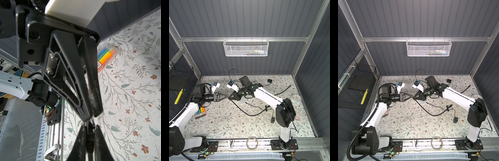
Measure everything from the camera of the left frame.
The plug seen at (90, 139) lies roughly 0.5 inches from the fingertips.
